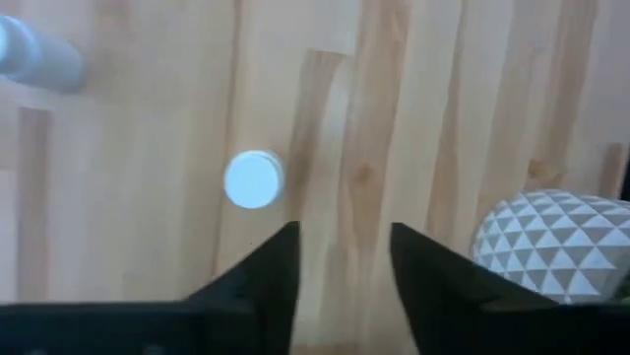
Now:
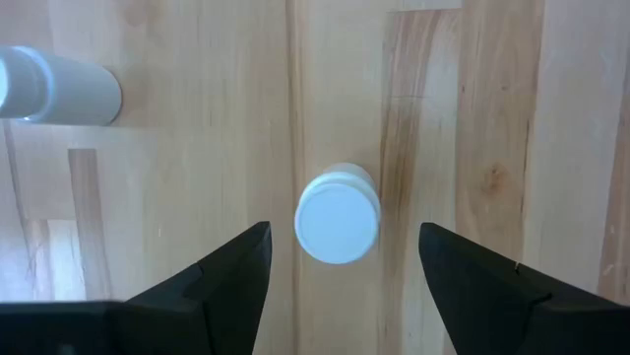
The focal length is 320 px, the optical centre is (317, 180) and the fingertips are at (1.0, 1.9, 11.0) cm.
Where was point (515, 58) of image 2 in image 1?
[384, 95]
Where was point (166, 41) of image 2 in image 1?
[132, 35]
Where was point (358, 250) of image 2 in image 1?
[266, 201]
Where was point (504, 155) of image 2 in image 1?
[372, 158]
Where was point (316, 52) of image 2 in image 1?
[253, 65]
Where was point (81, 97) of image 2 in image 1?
[53, 66]
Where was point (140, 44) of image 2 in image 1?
[107, 32]
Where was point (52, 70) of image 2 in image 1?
[36, 41]
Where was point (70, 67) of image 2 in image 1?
[47, 41]
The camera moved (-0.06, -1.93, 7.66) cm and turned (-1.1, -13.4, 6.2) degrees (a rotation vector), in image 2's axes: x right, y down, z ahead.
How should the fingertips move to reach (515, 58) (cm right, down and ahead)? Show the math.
In image 1: (384, 95)
Lens distortion: small
With the camera's turn undone = (384, 95) rotated by (1.1, 13.4, -6.2) degrees = (457, 70)
Shift in x = 457 - 515 = -58 px
Pixels from centre = 457 - 317 = 140 px
Depth = (focal length × move right - pixels from centre × move ahead) / shift = (320 × (-0.06) - 140 × 7.66) / (-58) = (-19.2 - 1072.4) / (-58) = -1091.6 / (-58) = 18.8 cm
Right of the camera ≈ 11.8 cm
Down from the camera ≈ -7.2 cm
From the fingertips = (right, down, depth) - fingertips = (11.8, -7.2, 18.8) - (1.0, 1.9, 11.0) = (10.8, -9.1, 7.8) cm
Would closing now pinch that exact spot? no
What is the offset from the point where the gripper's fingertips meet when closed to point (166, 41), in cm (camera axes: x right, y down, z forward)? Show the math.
In image 1: (132, 35)
Lens distortion: small
With the camera's turn undone = (132, 35) rotated by (1.1, 13.4, -6.2) degrees = (207, 58)
Shift in x = 207 - 166 = 41 px
Pixels from centre = 207 - 317 = -110 px
Depth = (focal length × move right - pixels from centre × move ahead) / shift = (320 × (-0.06) - (-110) × 7.66) / 41 = (-19.2 - (-842.6)) / 41 = 823.4 / 41 = 20.1 cm
Right of the camera = (x - centre x) × depth / focal length = (166 - 317) × 20.1 / 320 = -9.5 cm
Down from the camera = (y - centre y) × depth / focal length = (41 - 180) × 20.1 / 320 = -8.7 cm
From the fingertips = (right, down, depth) - fingertips = (-9.5, -8.7, 20.1) - (1.0, 1.9, 11.0) = (-10.5, -10.6, 9.1) cm
Would closing now pinch that exact spot? no
